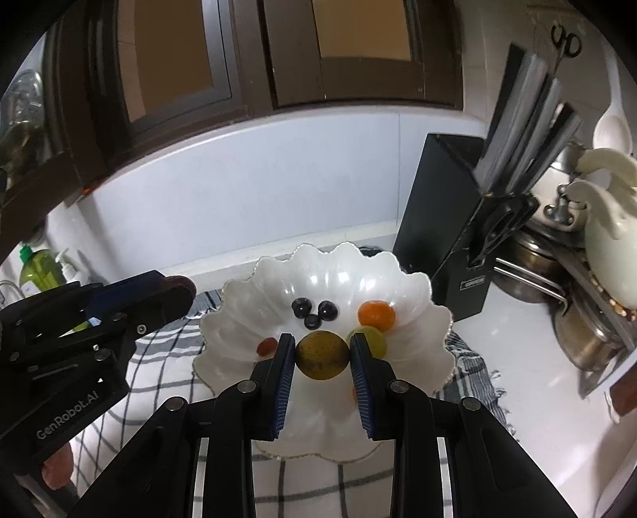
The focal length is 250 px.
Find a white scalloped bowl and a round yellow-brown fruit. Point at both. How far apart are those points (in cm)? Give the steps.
White scalloped bowl: pixel (323, 427), depth ≈ 21.3 cm
Round yellow-brown fruit: pixel (321, 355), depth ≈ 11.2 cm
Gap across the image ≈ 11.6 cm
Depth gap = 21.3 - 11.2 = 10.1 cm
Distance = sqrt(gap across the image^2 + depth gap^2) = sqrt(11.6^2 + 10.1^2) = 15.4 cm
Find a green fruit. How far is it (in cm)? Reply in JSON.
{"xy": [377, 342], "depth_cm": 25.1}
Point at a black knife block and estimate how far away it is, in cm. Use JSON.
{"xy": [438, 238], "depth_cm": 25.4}
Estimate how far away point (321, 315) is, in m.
0.319
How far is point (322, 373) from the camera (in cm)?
11.3
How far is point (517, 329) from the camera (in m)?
0.275
